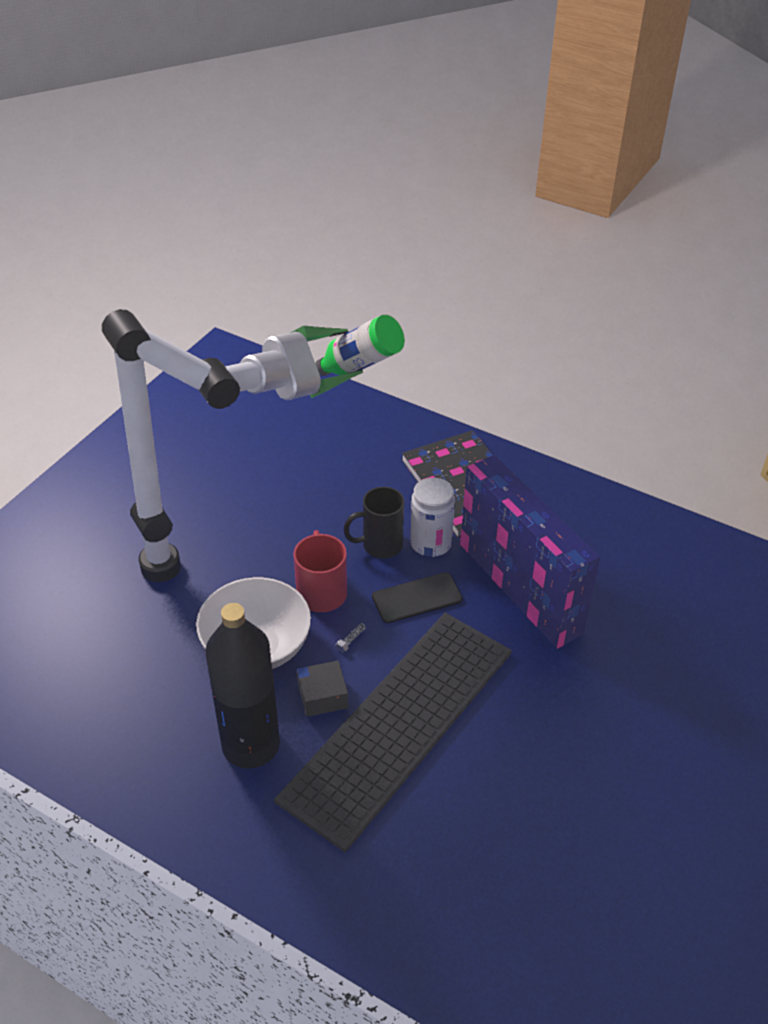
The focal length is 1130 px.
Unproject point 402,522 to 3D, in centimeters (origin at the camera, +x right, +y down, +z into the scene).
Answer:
(3.2, 1.8, 192.9)

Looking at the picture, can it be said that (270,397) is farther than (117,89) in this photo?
No

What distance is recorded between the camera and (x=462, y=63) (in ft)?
15.686

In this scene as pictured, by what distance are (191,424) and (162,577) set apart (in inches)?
16.18

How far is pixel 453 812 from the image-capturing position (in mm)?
1619

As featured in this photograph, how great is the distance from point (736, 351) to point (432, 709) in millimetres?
2096

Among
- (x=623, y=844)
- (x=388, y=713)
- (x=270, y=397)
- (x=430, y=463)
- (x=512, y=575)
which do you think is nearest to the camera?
(x=623, y=844)

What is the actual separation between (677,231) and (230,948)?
3129 millimetres

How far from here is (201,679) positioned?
177.9 cm

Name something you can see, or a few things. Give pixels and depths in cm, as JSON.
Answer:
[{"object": "box", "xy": [322, 688], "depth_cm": 172.0}, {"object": "bolt", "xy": [349, 638], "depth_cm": 182.1}]

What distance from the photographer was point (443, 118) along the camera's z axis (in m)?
4.431

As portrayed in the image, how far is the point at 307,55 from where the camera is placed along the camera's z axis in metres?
4.824

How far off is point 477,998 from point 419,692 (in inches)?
18.34

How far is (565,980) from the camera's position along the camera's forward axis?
1452mm

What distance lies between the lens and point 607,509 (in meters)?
2.052

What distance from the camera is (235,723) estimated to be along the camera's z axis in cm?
158.5

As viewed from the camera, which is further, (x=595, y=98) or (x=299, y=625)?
(x=595, y=98)

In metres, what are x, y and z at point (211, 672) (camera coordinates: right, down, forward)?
(-0.234, 0.218, 1.526)
